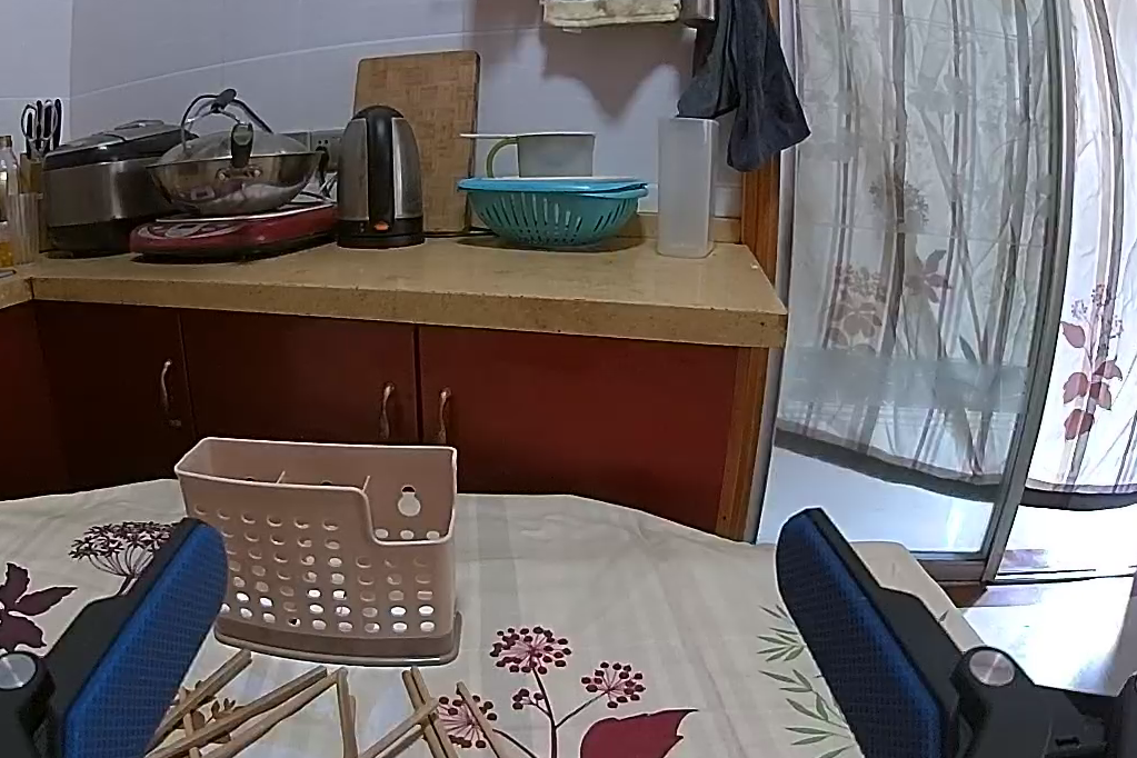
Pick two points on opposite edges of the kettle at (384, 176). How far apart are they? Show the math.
Real size: about 13.5 cm
Endpoints: (339, 176), (420, 176)
Size in the image = 420 - 339 = 81 px
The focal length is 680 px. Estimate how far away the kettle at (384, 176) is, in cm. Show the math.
Distance = focal length * real size / size in the image = 680 * 13.5 / 81 = 113.3 cm
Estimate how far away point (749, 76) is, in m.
1.018
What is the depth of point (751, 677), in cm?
40.8
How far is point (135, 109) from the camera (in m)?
1.481
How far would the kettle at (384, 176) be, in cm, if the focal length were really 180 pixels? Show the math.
Distance = focal length * real size / size in the image = 180 * 13.5 / 81 = 30.0 cm
